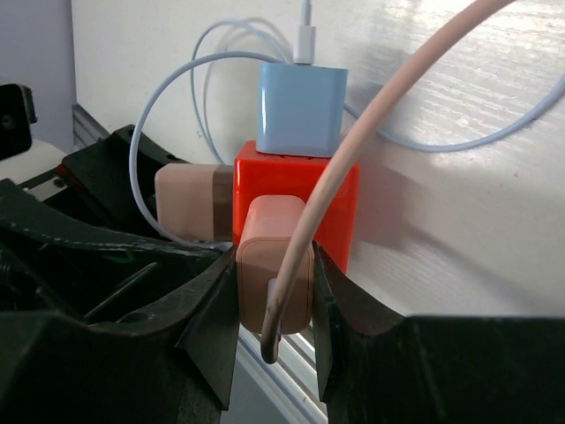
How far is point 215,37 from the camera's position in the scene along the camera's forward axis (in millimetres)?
282

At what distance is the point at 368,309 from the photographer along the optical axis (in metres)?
0.08

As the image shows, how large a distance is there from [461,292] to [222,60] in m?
0.24

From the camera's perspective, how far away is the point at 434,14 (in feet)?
0.53

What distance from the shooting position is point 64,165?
0.21 meters

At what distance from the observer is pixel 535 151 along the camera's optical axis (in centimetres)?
14.2

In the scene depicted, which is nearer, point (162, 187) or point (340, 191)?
point (340, 191)

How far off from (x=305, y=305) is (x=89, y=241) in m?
0.10

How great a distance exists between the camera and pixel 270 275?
0.13 metres

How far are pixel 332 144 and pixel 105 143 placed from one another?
16.0cm

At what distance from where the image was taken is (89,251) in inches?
6.25

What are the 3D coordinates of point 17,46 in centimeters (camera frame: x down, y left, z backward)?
(-24.3, 40.4, -50.8)

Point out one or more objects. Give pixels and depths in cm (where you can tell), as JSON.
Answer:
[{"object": "pink charger", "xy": [274, 266], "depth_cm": 12.6}, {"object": "pink cable", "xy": [371, 132]}]

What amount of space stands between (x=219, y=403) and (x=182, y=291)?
37 millimetres

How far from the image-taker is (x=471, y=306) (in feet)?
0.56

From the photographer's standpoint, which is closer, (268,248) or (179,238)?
(268,248)

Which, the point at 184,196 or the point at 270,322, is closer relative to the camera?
the point at 270,322

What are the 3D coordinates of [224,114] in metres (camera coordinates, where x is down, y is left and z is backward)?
(-0.081, 0.055, -0.291)
